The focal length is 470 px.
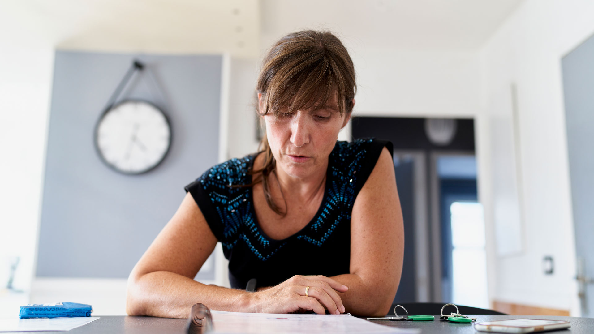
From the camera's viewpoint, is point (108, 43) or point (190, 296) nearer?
point (190, 296)

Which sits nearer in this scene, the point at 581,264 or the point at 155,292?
the point at 155,292

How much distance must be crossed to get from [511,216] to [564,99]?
3.35ft

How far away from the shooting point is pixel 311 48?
3.70 feet

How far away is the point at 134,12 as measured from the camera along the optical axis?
3.22 meters

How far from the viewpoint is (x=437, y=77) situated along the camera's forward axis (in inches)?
163

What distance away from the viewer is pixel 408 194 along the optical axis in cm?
544

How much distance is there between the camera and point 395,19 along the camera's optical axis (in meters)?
3.62

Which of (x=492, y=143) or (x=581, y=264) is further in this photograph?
(x=492, y=143)

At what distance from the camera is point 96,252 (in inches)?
141

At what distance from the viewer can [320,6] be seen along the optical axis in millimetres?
3506

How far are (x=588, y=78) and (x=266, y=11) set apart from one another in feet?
7.27

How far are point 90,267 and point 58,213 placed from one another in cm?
49

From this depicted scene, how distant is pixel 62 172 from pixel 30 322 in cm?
323

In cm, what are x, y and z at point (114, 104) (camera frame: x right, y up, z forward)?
(-147, 51, 375)

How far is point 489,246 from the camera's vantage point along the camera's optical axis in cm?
394

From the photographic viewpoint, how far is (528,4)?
130 inches

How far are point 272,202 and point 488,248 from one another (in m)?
3.20

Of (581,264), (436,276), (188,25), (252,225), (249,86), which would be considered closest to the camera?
(252,225)

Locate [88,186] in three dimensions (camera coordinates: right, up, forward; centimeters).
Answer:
(-163, -16, 365)

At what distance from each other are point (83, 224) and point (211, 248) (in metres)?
2.76

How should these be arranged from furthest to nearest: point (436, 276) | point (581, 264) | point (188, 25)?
point (436, 276), point (188, 25), point (581, 264)

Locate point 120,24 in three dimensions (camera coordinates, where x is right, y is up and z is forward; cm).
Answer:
(-129, 104, 341)
